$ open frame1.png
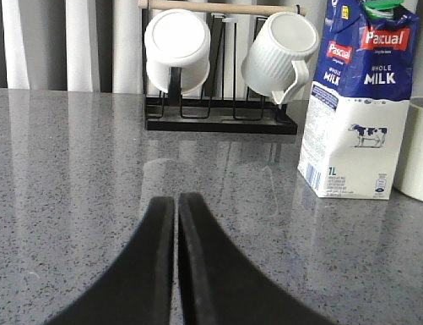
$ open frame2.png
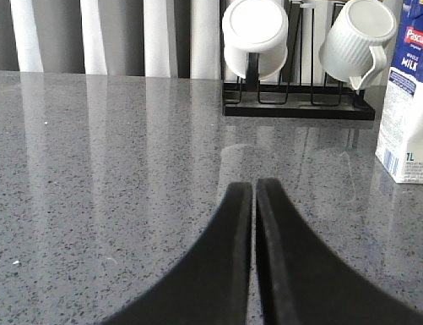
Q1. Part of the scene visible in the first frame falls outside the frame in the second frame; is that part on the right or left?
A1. right

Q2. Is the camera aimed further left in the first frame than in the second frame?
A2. no

